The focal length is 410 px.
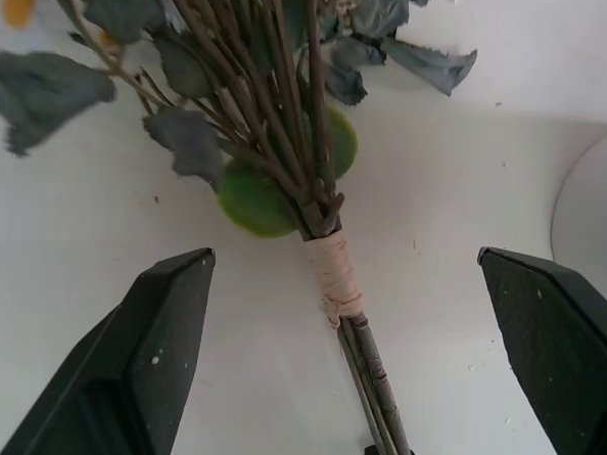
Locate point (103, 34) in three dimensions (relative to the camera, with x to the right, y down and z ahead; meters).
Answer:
(-0.057, -0.055, 0.114)

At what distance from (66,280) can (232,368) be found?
0.195ft

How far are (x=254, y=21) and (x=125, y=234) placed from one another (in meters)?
0.07

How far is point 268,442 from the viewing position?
0.14 m

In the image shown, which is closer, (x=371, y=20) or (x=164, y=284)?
(x=164, y=284)

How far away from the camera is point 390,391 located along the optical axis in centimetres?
12.9

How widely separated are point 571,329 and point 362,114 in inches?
3.63

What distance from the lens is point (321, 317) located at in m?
0.14

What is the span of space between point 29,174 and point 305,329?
0.10 meters

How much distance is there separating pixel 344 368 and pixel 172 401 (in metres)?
0.08

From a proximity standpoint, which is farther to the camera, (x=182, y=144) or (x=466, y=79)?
(x=466, y=79)

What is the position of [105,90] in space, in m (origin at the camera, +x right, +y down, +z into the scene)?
(-0.058, -0.040, 0.118)

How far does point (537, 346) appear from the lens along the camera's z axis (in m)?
0.08

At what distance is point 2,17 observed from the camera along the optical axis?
11.6cm

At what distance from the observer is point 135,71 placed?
11.9cm

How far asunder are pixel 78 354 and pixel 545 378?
0.274 feet

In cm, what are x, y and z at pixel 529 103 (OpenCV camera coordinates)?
(8.2, -4.5, 14.3)

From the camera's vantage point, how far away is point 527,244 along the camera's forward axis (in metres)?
0.15

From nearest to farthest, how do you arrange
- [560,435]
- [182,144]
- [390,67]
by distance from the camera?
[560,435] → [182,144] → [390,67]

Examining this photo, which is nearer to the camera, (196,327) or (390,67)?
(196,327)

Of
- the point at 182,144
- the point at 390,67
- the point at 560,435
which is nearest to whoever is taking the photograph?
the point at 560,435

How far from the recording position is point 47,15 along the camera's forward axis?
0.12 meters

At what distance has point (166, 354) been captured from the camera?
70 mm
